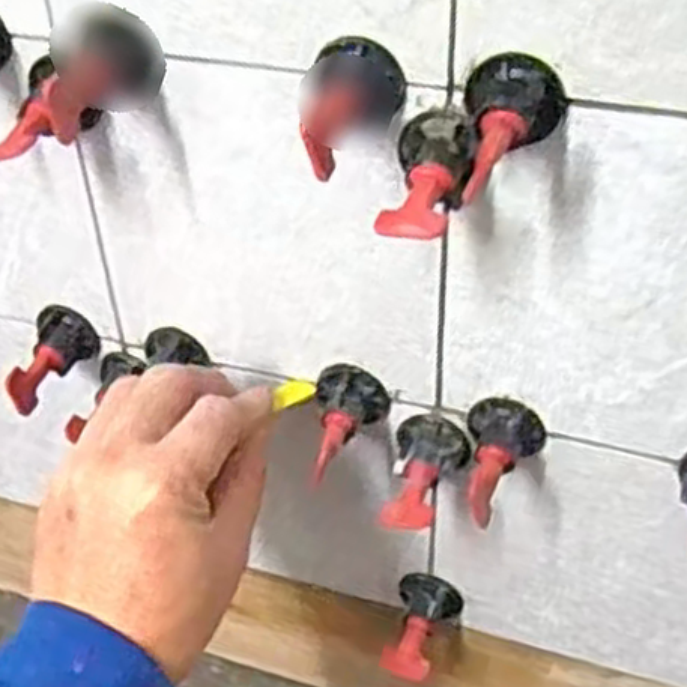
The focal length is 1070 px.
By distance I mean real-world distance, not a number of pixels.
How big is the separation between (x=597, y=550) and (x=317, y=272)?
181 millimetres

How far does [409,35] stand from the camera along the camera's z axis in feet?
1.148

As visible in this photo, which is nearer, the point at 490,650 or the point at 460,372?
the point at 460,372

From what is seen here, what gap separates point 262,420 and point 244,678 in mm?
353

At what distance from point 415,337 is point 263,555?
0.197 m

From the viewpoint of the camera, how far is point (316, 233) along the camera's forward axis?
41.7 centimetres

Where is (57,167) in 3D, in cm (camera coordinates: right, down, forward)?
(-11.9, -7.3, 44.0)

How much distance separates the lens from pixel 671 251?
0.371 metres

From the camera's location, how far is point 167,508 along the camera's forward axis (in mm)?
377

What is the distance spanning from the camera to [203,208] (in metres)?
0.427

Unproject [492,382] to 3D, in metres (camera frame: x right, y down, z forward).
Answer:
(0.060, 0.016, 0.439)

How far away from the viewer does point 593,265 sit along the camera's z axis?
38.5cm

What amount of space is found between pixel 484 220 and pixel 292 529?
0.226 meters

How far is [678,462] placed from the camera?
429 mm

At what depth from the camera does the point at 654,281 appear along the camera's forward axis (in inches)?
15.00

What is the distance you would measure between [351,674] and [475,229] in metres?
0.337

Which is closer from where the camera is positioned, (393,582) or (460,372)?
(460,372)

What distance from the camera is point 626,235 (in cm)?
37.2

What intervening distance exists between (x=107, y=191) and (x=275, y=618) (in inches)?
11.41

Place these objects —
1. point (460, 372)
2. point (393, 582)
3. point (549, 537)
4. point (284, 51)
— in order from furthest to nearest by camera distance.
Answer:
point (393, 582), point (549, 537), point (460, 372), point (284, 51)

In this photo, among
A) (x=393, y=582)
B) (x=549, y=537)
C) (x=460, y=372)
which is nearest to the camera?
(x=460, y=372)

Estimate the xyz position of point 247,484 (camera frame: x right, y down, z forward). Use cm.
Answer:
(-3.9, 5.7, 42.6)
